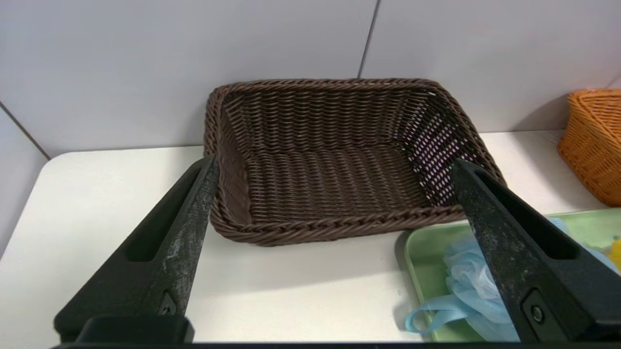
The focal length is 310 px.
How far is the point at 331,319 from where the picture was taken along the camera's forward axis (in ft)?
1.037

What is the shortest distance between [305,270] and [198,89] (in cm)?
24.1

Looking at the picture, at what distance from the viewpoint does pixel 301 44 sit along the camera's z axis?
13.35 inches

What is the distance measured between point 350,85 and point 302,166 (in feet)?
0.391

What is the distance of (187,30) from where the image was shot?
0.307m

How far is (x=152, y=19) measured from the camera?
293 mm

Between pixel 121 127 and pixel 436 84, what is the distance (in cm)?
40.3

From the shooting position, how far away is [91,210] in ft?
1.185

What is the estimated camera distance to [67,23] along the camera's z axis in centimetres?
28.4

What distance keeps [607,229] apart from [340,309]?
389mm

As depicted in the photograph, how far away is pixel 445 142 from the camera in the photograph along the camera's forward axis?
38.6 cm

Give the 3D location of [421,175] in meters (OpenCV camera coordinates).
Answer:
(0.149, -0.002, 0.419)

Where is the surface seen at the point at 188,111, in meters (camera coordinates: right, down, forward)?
(-0.150, -0.081, 0.386)

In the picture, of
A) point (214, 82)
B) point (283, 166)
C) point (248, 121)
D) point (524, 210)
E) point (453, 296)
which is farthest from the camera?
point (283, 166)

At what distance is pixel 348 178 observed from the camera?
413mm

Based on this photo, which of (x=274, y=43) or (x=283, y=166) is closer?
(x=274, y=43)

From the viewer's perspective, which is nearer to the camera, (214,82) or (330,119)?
(214,82)

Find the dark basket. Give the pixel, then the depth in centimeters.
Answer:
(340, 233), 26.5 centimeters
